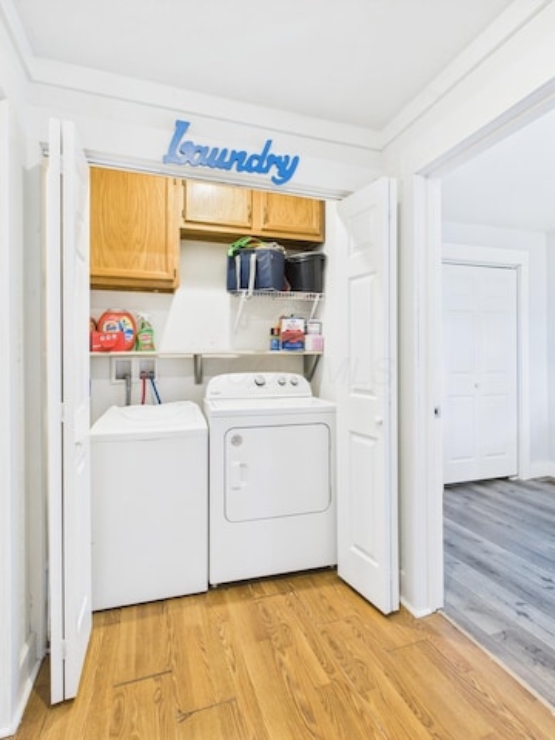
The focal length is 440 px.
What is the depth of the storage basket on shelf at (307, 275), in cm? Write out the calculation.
Edge pixels: (305, 252), (306, 292)
Real span ≈ 25.5 cm
Span in pixels = √((306 - 305)² + (292 - 252)²) = 40 px
Distance from the camera = focal length × real span / span in pixels = 440 × 25.5 / 40 = 280.5 cm
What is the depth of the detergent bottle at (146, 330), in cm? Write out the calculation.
Edge pixels: (143, 315), (143, 351)
Real span ≈ 22.1 cm
Span in pixels = 351 - 315 = 36 px
Distance from the camera = focal length × real span / span in pixels = 440 × 22.1 / 36 = 270.1 cm
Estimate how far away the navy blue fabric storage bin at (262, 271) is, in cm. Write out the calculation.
Edge pixels: (227, 269), (285, 269)
Real span ≈ 34.5 cm
Span in pixels = 285 - 227 = 58 px
Distance from the camera = focal length × real span / span in pixels = 440 × 34.5 / 58 = 261.7 cm
